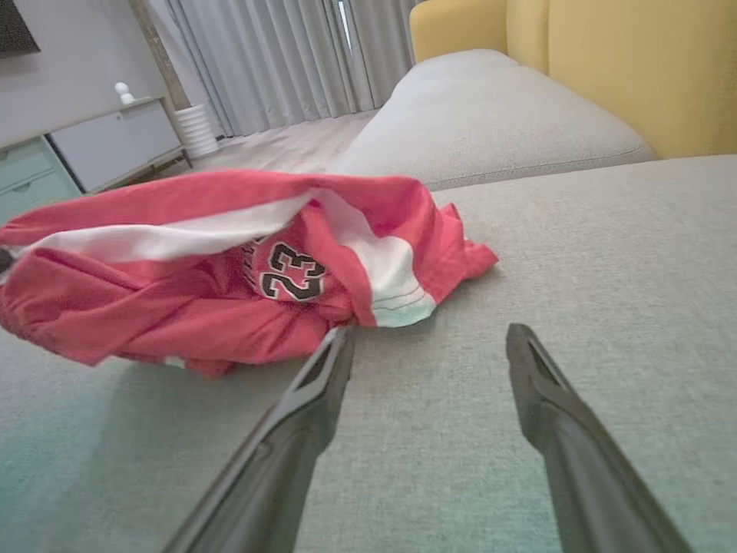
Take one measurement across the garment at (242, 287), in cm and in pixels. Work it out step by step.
Physical size ≈ 9.7 cm
Endpoints: (216, 172), (260, 364)
Apparent size = √((260 − 216)² + (364 − 172)²) = 197 px
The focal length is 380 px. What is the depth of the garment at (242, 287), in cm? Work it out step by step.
Distance from the camera = focal length × physical size / apparent size = 380 × 9.7 / 197 = 18.7 cm
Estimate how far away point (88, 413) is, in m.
0.218
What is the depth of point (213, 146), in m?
3.023
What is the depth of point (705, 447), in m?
0.146
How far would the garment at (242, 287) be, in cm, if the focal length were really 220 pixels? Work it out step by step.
Distance from the camera = focal length × physical size / apparent size = 220 × 9.7 / 197 = 10.8 cm
